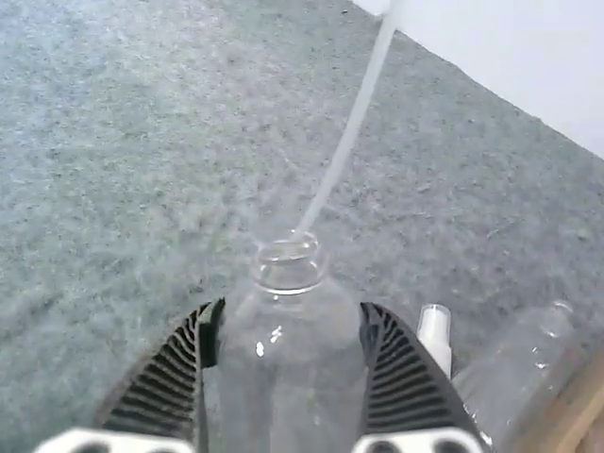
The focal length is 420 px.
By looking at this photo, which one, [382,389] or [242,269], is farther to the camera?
[242,269]

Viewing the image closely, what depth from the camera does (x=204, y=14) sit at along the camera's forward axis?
38.9 centimetres

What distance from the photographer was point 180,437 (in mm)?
76

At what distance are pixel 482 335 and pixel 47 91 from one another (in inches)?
13.27

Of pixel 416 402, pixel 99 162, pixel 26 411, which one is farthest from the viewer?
pixel 99 162

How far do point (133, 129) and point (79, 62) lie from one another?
0.09m

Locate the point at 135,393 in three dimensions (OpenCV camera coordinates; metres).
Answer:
(-0.035, 0.033, 0.085)

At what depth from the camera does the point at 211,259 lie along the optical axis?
248 mm

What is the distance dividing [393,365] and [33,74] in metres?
0.35

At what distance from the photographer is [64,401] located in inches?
7.77

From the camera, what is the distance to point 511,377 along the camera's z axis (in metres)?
0.23

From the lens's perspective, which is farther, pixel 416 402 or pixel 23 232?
pixel 23 232

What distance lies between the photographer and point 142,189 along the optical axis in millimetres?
270

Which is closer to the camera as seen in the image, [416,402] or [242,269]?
[416,402]

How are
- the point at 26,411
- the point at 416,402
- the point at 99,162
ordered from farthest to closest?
the point at 99,162 > the point at 26,411 > the point at 416,402

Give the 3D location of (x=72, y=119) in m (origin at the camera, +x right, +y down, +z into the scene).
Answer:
(-0.165, -0.075, 0.296)

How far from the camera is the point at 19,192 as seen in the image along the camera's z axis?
0.26m

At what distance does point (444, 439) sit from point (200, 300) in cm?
17.8

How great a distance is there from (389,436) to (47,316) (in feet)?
0.67

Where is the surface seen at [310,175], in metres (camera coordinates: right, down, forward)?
(0.000, -0.036, 0.294)

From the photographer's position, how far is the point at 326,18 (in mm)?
417

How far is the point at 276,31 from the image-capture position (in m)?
0.39

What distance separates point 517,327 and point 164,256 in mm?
211
